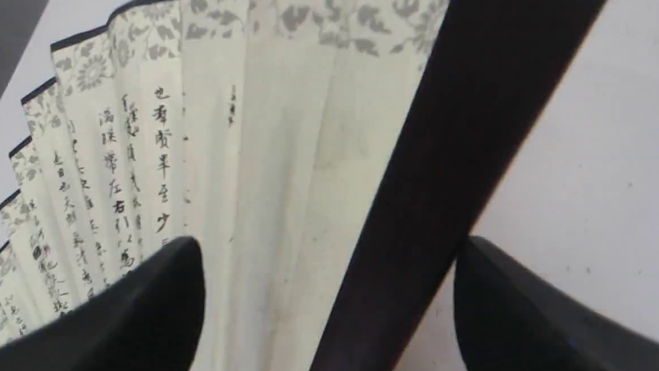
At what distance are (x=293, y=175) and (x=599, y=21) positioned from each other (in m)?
0.118

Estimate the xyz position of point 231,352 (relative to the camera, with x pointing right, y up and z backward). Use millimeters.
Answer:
(-42, -71, -227)

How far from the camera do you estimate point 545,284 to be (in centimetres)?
9.4

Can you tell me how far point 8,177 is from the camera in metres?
0.407

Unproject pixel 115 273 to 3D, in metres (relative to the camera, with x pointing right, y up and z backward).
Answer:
(-0.120, -0.049, -0.294)

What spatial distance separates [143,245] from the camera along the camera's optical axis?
0.275m

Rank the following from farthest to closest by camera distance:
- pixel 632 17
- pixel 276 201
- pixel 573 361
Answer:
pixel 276 201 > pixel 632 17 > pixel 573 361

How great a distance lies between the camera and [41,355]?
0.227 feet

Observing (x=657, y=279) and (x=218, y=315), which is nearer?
(x=657, y=279)

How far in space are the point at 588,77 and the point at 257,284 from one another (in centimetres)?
14.5

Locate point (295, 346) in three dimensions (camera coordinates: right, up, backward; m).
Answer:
(-0.013, -0.063, -0.208)

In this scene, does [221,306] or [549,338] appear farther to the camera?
[221,306]

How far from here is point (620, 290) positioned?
0.148 meters

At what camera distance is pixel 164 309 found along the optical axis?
96mm

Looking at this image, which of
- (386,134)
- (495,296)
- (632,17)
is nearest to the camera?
(495,296)

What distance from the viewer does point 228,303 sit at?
228mm

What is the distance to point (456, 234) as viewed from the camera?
0.114m

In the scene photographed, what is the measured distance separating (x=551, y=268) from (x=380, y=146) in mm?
69

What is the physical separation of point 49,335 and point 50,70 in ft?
1.142

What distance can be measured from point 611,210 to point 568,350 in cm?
9.2

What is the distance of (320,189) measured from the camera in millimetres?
201

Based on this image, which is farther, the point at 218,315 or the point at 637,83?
the point at 218,315

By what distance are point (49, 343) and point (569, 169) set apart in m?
0.139
